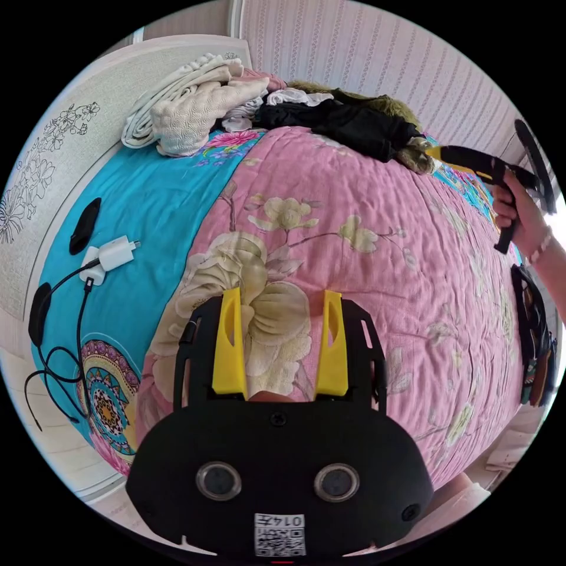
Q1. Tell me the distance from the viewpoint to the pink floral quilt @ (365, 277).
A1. 175mm

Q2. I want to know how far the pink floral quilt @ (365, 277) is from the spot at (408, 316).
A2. 70mm

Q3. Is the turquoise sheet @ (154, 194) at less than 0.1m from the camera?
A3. No

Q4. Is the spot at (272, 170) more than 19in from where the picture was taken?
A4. No

